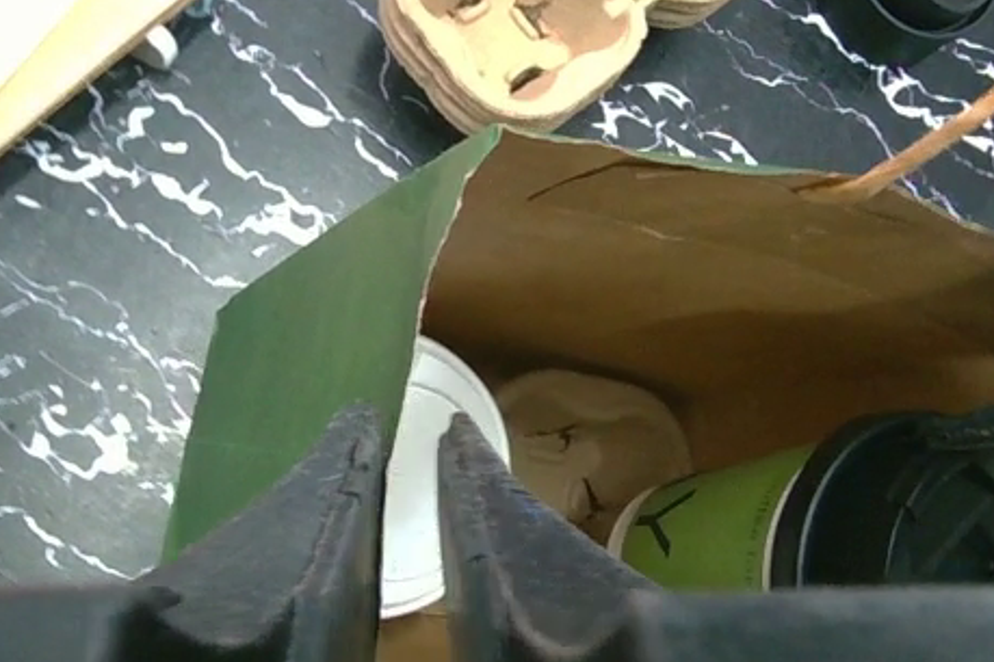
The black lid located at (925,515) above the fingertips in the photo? No.
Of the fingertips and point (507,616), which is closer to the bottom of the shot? Point (507,616) is nearer the bottom of the shot than the fingertips.
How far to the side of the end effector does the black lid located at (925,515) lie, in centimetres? The lateral move that lines the hand up with the black lid located at (925,515) is 11 centimetres to the right.
